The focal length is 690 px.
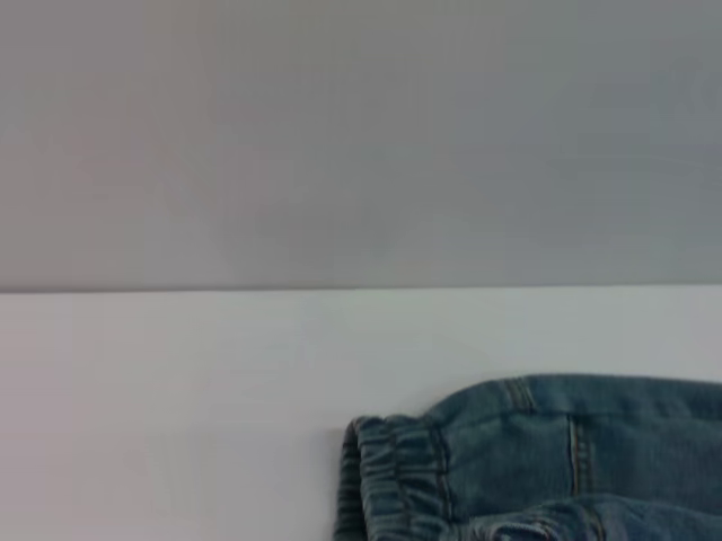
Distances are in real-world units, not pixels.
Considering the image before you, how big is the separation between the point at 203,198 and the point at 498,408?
227mm

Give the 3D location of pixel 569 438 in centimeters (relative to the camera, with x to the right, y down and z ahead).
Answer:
(13.0, 10.0, 41.7)

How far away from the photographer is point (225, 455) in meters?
0.40

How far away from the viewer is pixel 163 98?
0.39 metres

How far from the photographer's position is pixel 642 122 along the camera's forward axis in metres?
0.41

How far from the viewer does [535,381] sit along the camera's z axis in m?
0.43

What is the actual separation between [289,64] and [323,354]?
0.621 feet

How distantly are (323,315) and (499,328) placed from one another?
12.5 cm

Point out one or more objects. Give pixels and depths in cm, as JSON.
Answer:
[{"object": "gathered waistband", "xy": [390, 478], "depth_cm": 36.9}]

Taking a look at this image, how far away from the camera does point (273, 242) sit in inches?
18.75

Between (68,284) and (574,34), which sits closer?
(574,34)

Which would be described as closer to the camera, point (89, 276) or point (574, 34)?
point (574, 34)

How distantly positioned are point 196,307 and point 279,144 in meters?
0.14

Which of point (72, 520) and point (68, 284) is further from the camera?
point (68, 284)

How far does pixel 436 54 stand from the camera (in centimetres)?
37.2

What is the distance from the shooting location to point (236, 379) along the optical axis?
1.442ft

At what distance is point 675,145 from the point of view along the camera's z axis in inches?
16.93

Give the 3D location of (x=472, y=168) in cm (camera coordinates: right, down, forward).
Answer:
(7.5, -6.7, 43.5)
